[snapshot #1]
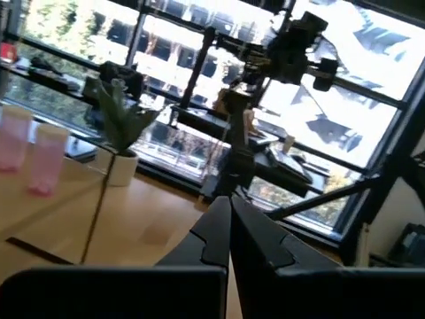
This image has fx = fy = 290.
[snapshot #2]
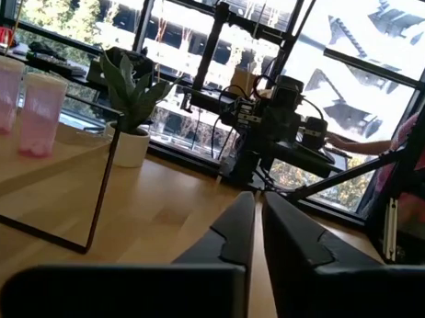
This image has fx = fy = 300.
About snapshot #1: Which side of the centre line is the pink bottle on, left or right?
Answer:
left
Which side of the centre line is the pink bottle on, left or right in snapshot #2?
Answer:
left
